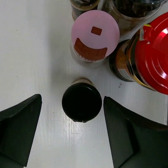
From this vantage point, how far off is the pink cap located at (95, 36)?
(a) 9.0 centimeters
(b) 13.3 centimeters
(b)
Is the pink cap located at (95, 36) on the gripper's right or left side?
(a) left
(b) right
(b)
